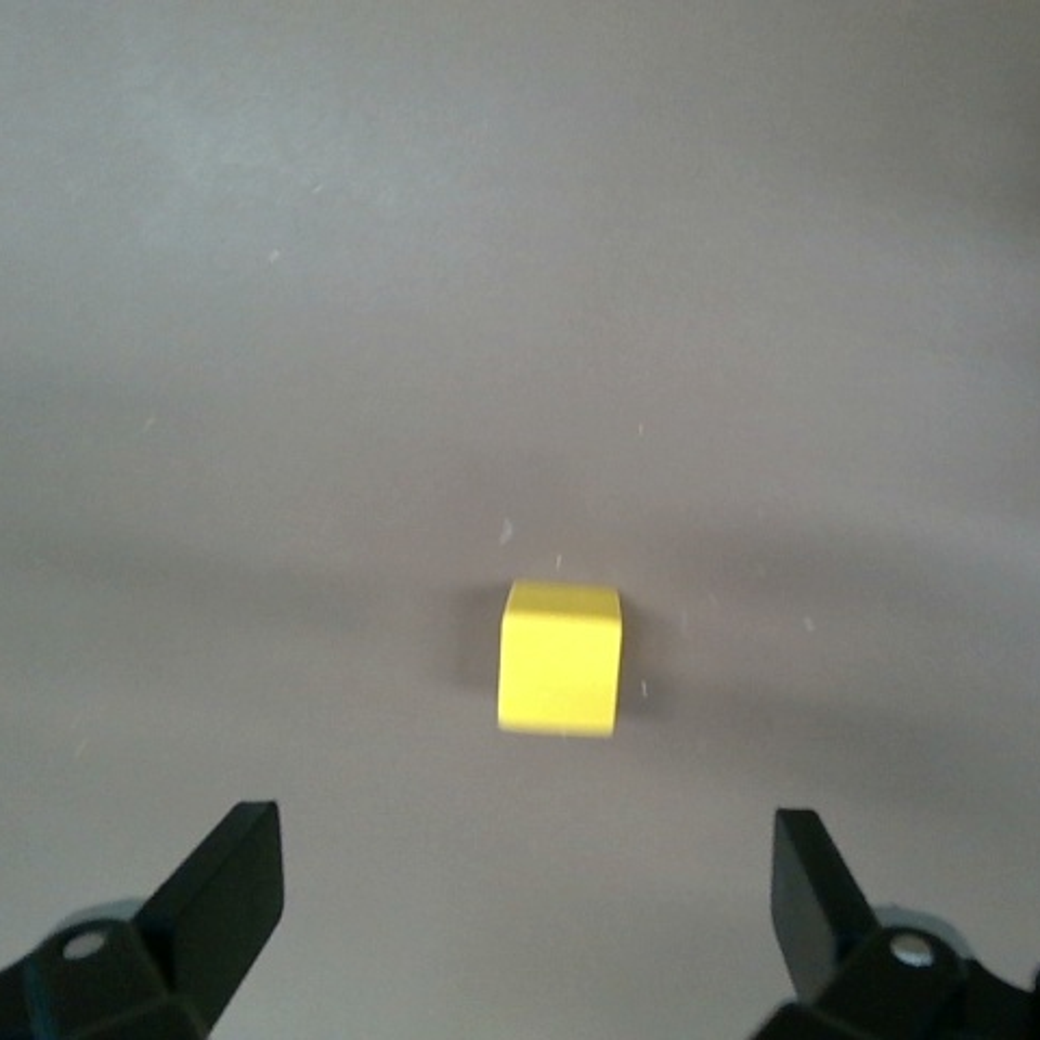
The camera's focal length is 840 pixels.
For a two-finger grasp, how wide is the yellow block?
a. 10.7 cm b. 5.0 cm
b
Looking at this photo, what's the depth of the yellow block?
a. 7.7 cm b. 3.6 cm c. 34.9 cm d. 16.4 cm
c
